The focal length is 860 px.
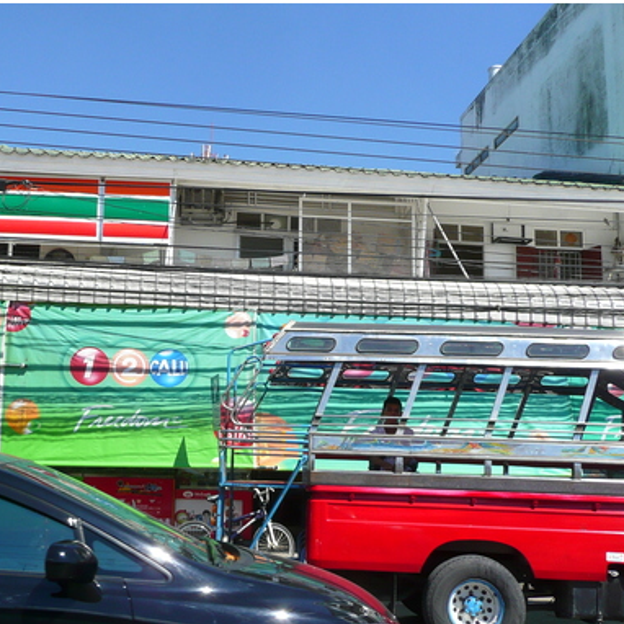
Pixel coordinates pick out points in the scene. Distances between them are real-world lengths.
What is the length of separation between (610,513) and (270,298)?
6.94 m

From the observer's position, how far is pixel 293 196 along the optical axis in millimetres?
16196

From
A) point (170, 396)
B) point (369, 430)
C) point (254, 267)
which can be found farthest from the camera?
point (254, 267)

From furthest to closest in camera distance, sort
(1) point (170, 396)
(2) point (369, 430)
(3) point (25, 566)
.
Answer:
(1) point (170, 396)
(2) point (369, 430)
(3) point (25, 566)

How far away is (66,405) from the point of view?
39.8 ft

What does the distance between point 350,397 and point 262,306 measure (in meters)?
3.19

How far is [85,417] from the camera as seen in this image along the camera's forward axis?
12149 millimetres

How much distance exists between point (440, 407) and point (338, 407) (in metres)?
2.00

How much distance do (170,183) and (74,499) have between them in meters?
11.7

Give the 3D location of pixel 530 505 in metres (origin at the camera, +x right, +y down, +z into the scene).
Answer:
(1.90, 1.69, 7.65)

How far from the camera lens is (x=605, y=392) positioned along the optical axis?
9.43 meters

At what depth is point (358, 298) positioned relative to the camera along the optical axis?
45.1 feet

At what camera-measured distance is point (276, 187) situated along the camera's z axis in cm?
1562

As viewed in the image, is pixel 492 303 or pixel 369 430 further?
pixel 492 303

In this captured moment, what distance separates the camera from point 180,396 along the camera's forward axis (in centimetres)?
1243

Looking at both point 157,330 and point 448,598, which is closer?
point 448,598

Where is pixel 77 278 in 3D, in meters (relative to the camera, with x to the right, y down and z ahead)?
(-3.53, -0.51, 12.76)

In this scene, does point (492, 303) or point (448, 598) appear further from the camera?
point (492, 303)

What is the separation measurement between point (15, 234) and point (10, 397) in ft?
11.4

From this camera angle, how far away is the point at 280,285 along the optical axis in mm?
13718

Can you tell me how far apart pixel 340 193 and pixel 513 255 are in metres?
4.27

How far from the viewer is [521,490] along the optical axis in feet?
25.1

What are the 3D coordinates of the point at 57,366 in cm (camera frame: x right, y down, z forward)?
(-368, 79, 1224)
